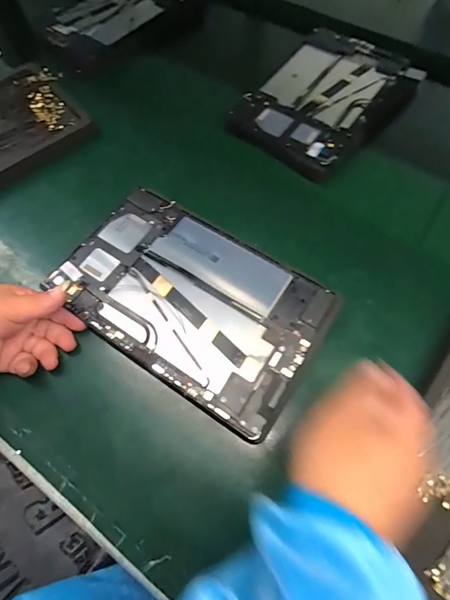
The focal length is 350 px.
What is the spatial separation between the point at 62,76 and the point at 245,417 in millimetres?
495

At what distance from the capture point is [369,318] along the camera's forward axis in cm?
34.4

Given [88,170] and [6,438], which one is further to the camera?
[88,170]

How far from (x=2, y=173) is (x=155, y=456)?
360 millimetres

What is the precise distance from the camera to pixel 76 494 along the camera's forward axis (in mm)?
287

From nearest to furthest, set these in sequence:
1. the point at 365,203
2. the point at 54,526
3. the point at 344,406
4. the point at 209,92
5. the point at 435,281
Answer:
the point at 344,406 → the point at 54,526 → the point at 435,281 → the point at 365,203 → the point at 209,92

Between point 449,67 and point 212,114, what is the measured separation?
324 millimetres

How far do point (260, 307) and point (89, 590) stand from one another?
23.7 cm

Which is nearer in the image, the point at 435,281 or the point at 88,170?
the point at 435,281

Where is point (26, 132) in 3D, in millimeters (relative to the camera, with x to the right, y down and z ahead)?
(-253, -214, 431)

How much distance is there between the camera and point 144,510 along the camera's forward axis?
0.285 meters

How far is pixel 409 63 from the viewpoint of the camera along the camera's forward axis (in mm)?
464

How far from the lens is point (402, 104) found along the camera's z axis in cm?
46.7

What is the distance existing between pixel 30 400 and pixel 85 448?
0.068m

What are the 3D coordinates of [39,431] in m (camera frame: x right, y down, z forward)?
(-0.163, 0.114, 0.306)

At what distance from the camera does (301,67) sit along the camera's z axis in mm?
471

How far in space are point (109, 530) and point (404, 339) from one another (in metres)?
0.302

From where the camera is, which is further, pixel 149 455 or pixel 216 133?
pixel 216 133

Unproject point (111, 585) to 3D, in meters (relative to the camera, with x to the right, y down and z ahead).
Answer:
(-0.080, 0.200, 0.251)

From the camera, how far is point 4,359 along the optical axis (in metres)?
0.307

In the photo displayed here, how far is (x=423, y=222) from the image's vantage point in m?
0.396

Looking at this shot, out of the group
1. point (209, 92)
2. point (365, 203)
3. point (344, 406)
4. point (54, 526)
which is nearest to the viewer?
point (344, 406)

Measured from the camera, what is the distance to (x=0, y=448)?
0.298 meters
